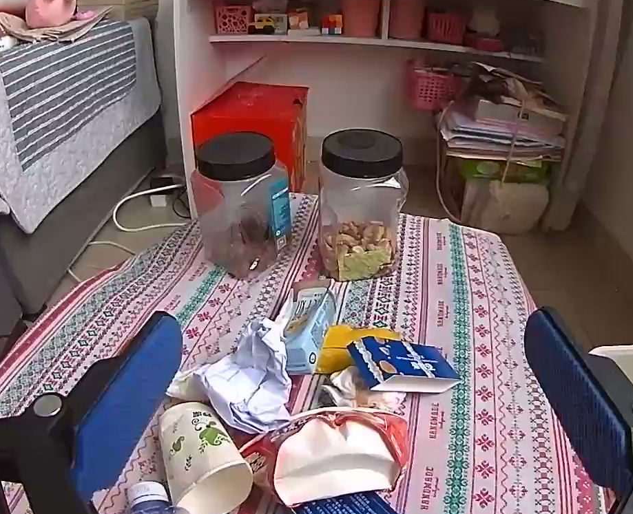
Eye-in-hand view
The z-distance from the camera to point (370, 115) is 134.1 centimetres.
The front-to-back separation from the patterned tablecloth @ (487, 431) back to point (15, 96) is 24.3 centimetres.
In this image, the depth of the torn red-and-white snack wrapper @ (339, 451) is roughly 27.0 centimetres.
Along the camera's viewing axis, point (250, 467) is 28.2 centimetres out.
